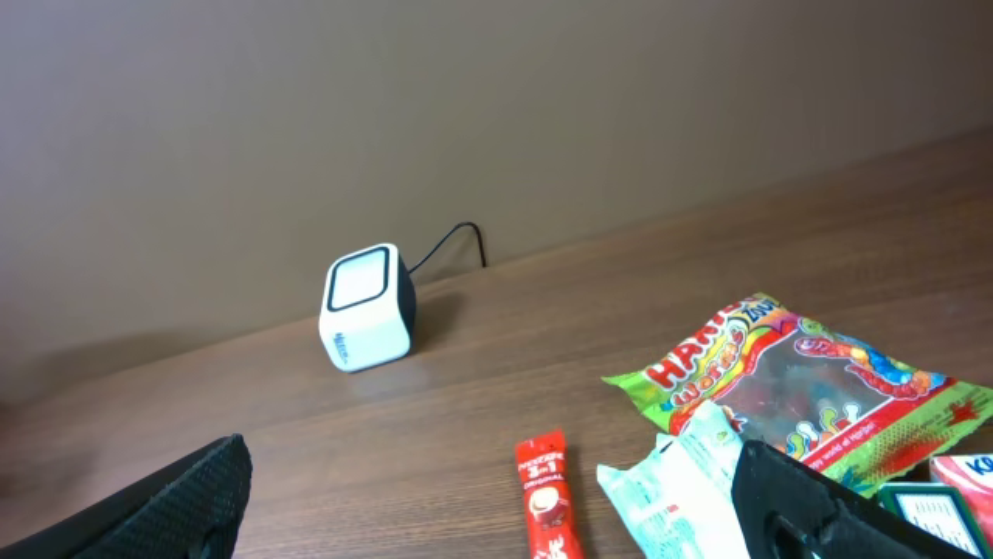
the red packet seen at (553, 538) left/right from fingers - 3 centimeters to the right
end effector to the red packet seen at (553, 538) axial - 11 centimeters
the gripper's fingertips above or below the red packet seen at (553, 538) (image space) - above
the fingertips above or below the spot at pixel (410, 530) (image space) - above
